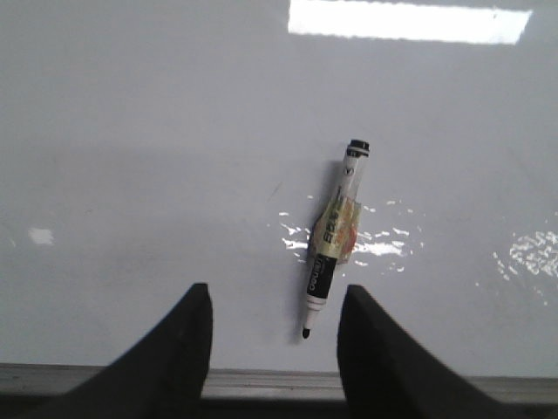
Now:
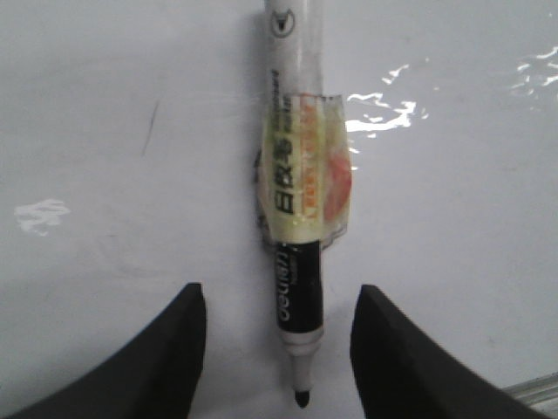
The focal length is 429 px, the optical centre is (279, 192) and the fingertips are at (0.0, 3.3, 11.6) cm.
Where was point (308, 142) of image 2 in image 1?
[345, 216]
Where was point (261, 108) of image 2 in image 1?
[324, 199]
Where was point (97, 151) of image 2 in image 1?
[248, 193]
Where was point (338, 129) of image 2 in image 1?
[356, 217]
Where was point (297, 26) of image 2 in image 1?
[353, 174]
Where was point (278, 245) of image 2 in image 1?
[319, 255]
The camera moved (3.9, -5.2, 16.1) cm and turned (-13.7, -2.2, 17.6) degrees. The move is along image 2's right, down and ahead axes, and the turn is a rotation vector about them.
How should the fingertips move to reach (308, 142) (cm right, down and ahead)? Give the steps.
In image 1: (345, 216)
Lens distortion: small
With the camera's turn undone = (345, 216) rotated by (13.7, 2.2, -17.6) degrees = (352, 89)
Parallax in y = 89 - 142 = -53 px
Pixels from centre = 89 - 192 = -103 px
Depth = (focal length * move down - pixels from centre * move ahead) / parallax = (429 * (-5.2) - (-103) * 16.1) / (-53) = (-2230.8 - (-1658.3)) / (-53) = -572.5 / (-53) = 10.8 cm
Right of the camera = (x - centre x) * depth / focal length = (308 - 279) * 10.8 / 429 = 0.7 cm
Down from the camera = (y - centre y) * depth / focal length = (142 - 192) * 10.8 / 429 = -1.3 cm
Offset = (right, down, depth) - fingertips = (0.7, -1.3, 10.8) - (0.0, 3.3, 11.6) = (0.7, -4.6, -0.8) cm
Is that point where the fingertips would close? no
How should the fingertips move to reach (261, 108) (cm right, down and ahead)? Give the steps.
In image 1: (324, 199)
Lens distortion: small
With the camera's turn undone = (324, 199) rotated by (13.7, 2.2, -17.6) degrees = (326, 79)
Parallax in x = 326 - 261 = 65 px
Pixels from centre = 326 - 279 = 47 px
Depth = (focal length * move right - pixels from centre * move ahead) / parallax = (429 * 3.9 - 47 * 16.1) / 65 = (1673.1 - 756.7) / 65 = 916.4 / 65 = 14.1 cm
Right of the camera = (x - centre x) * depth / focal length = (261 - 279) * 14.1 / 429 = -0.6 cm
Down from the camera = (y - centre y) * depth / focal length = (108 - 192) * 14.1 / 429 = -2.8 cm
Offset = (right, down, depth) - fingertips = (-0.6, -2.8, 14.1) - (0.0, 3.3, 11.6) = (-0.6, -6.1, 2.5) cm
Is that point where the fingertips would close? no
